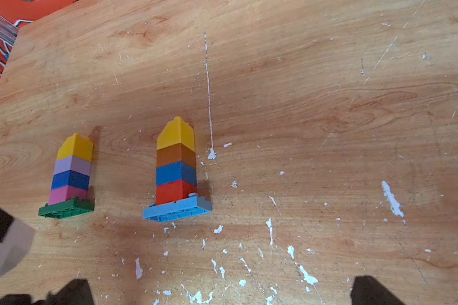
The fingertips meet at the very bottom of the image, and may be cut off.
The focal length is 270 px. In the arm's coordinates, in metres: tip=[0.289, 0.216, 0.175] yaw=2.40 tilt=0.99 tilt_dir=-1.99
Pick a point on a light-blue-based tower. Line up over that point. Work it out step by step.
Light-blue-based tower: at (176, 169)
Going straight down, the gripper lands at: (308, 285)
Offset right in the image ~ -0.117 m
Offset up in the image ~ 0.101 m
Image right, in the arm's axes = (cos(yaw), sin(yaw)) = (cos(2.40), sin(2.40)) = (-0.737, 0.675)
Image up, in the arm's axes = (-sin(yaw), cos(yaw)) = (-0.675, -0.737)
Move = offset right * image right + offset up * image up = -0.117 * (-0.737, 0.675) + 0.101 * (-0.675, -0.737) = (0.018, -0.153) m
Target = tip + move = (0.289, 0.216) + (0.018, -0.153) = (0.307, 0.063) m
Distance to move = sqrt(0.018**2 + (-0.153)**2) = 0.154 m
Already lined up (within 0.02 m)? 0.154 >= 0.02, so no
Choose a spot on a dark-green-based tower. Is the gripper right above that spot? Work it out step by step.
Dark-green-based tower: at (72, 173)
Going straight down, the gripper lands at: (308, 285)
Offset right in the image ~ -0.285 m
Offset up in the image ~ 0.120 m
Image right, in the arm's axes = (cos(yaw), sin(yaw)) = (cos(2.40), sin(2.40)) = (-0.737, 0.675)
Image up, in the arm's axes = (-sin(yaw), cos(yaw)) = (-0.675, -0.737)
Move = offset right * image right + offset up * image up = -0.285 * (-0.737, 0.675) + 0.120 * (-0.675, -0.737) = (0.129, -0.281) m
Target = tip + move = (0.289, 0.216) + (0.129, -0.281) = (0.418, -0.065) m
Distance to move = sqrt(0.129**2 + (-0.281)**2) = 0.309 m
Lined up (within 0.02 m)? 0.309 >= 0.02, so no
